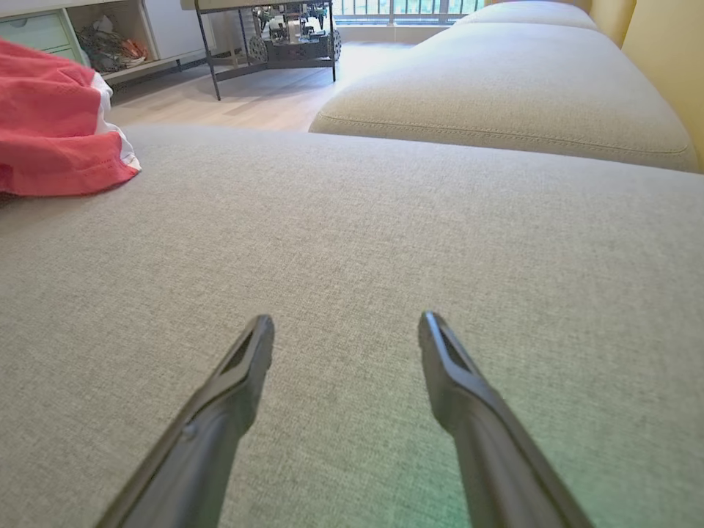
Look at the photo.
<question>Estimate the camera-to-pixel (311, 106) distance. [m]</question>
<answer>1.903</answer>
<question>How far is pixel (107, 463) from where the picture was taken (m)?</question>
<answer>0.120</answer>
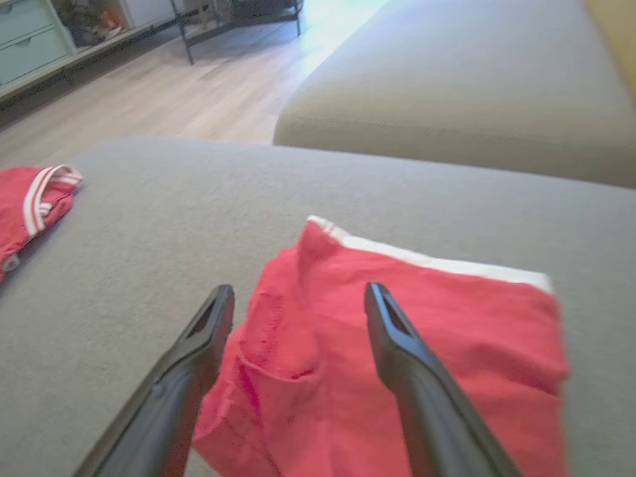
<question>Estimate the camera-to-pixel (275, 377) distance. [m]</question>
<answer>0.137</answer>
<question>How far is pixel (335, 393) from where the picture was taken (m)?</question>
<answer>0.142</answer>
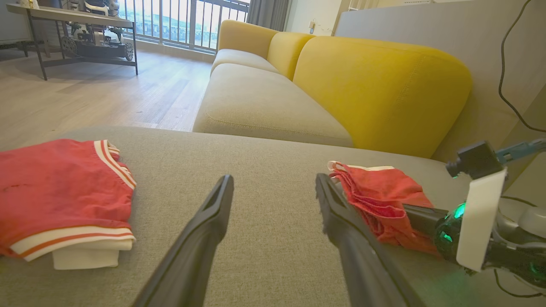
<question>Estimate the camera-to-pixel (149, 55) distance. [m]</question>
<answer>2.933</answer>
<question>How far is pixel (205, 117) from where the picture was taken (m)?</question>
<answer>0.651</answer>
